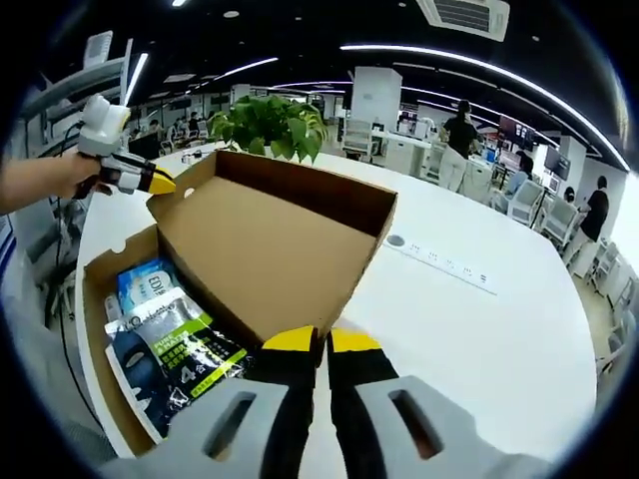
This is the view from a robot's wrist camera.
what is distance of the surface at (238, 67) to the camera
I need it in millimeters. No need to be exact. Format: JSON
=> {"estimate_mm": 4123}
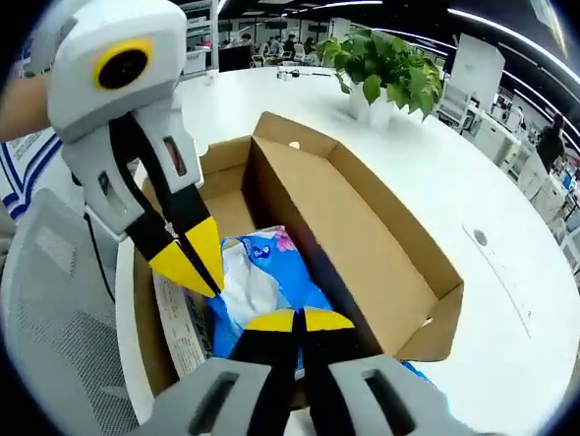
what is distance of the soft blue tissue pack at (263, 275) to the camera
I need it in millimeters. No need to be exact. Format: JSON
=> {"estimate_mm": 141}
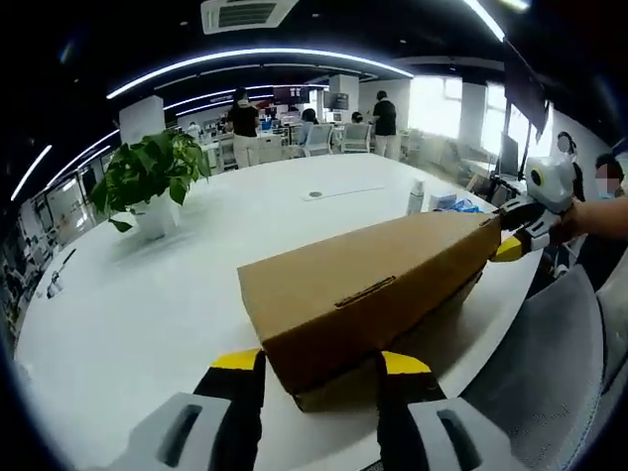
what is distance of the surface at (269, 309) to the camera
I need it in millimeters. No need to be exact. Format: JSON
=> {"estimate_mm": 107}
